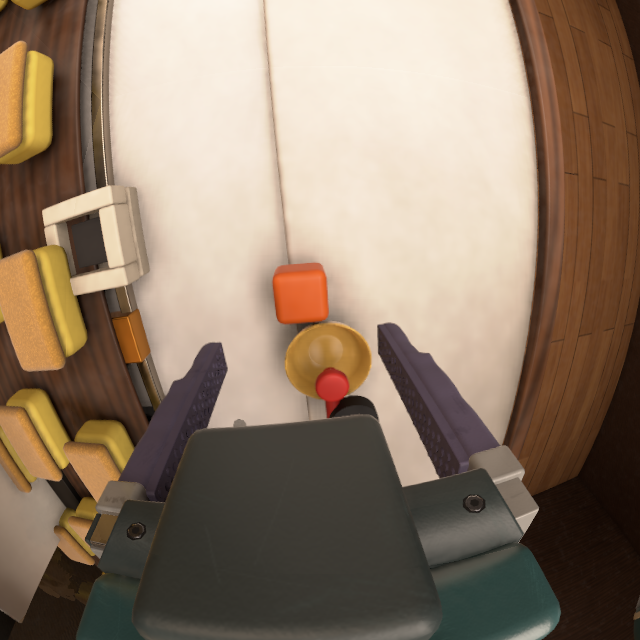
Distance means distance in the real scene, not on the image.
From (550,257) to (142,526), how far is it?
0.433 meters

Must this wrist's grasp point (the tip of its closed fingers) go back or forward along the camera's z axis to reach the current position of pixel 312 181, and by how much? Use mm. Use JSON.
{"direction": "forward", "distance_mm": 132}

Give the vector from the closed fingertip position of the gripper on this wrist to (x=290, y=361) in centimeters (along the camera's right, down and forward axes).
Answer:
(-2.1, 2.9, 16.9)

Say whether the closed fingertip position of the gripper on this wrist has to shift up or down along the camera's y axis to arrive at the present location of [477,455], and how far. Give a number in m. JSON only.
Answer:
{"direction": "down", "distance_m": 0.021}

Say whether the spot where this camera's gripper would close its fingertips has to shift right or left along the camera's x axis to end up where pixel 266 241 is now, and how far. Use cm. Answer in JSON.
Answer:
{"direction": "left", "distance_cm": 4.7}

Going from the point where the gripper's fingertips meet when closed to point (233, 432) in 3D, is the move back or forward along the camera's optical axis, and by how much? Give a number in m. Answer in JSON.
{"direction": "back", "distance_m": 0.121}

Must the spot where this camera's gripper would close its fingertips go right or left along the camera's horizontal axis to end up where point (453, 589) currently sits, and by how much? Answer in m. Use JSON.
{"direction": "right", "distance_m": 0.031}

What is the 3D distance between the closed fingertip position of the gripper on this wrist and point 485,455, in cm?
11.2

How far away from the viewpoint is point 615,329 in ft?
4.858

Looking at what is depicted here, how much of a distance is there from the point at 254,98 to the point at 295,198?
121 millimetres

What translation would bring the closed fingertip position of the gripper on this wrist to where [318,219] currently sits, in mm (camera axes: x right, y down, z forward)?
(9, -115, 146)

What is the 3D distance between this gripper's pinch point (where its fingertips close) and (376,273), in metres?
0.194

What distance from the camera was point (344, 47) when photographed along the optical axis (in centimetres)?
24.9

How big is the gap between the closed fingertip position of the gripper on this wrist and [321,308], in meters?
0.130

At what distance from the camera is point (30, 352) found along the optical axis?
0.235m

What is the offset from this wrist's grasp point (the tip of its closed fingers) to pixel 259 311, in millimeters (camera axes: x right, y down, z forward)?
(-58, -24, 192)

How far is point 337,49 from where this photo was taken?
0.249 m

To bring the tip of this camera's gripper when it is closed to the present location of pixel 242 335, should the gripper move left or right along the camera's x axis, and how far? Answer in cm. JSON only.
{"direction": "left", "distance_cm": 8.0}

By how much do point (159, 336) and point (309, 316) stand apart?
0.654 ft

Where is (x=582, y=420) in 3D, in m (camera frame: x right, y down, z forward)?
(1.909, 0.731, 1.733)
